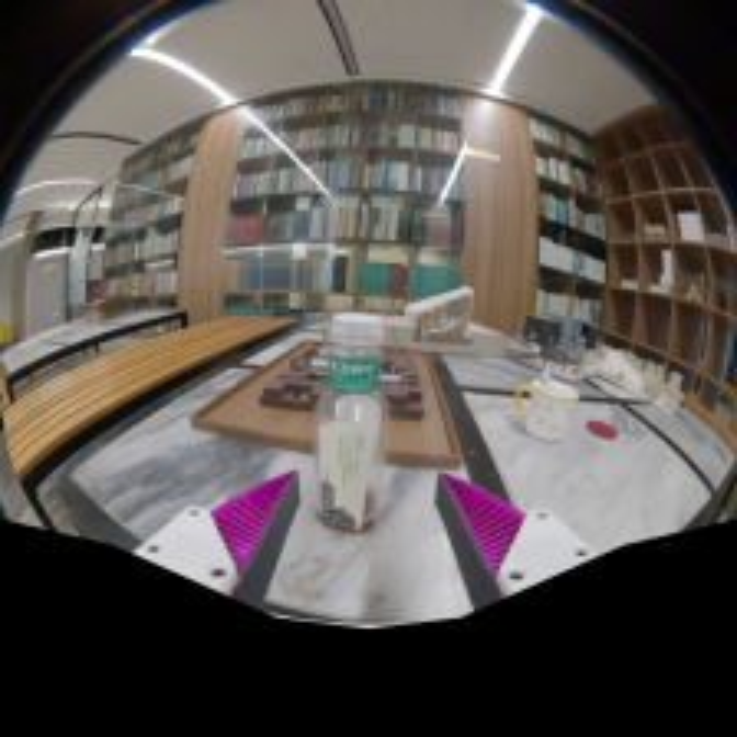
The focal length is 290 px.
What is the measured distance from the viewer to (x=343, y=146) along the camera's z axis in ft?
6.793

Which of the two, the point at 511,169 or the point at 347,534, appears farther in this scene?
the point at 511,169

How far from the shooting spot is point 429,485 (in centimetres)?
33.8

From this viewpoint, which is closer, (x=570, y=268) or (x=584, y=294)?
(x=570, y=268)

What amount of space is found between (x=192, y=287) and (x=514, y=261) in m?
3.263

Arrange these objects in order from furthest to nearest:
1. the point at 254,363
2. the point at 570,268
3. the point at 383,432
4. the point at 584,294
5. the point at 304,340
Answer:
the point at 584,294, the point at 570,268, the point at 304,340, the point at 254,363, the point at 383,432

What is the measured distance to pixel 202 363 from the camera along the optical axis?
1048mm

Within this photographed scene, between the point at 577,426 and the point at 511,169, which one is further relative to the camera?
the point at 511,169

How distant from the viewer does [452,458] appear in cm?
36.7

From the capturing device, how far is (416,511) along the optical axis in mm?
291

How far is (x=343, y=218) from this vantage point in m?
2.300

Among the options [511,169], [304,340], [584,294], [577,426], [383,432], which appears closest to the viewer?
[383,432]

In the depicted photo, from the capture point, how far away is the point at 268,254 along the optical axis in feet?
8.086

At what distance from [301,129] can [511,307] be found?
2692 millimetres

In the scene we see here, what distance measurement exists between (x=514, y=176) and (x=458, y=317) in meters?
2.127

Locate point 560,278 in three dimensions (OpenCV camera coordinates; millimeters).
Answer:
(2069, -966, 2478)

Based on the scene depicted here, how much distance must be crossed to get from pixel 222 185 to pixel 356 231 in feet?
5.257

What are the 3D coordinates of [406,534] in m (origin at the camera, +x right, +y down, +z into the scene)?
(0.038, 0.170, 0.256)

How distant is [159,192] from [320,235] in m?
2.425

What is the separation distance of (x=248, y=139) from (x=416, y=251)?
220.2 centimetres

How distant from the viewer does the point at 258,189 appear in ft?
7.415

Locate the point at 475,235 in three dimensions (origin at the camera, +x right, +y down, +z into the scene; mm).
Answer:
(933, -1160, 2211)

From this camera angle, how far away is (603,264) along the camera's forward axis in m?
2.090
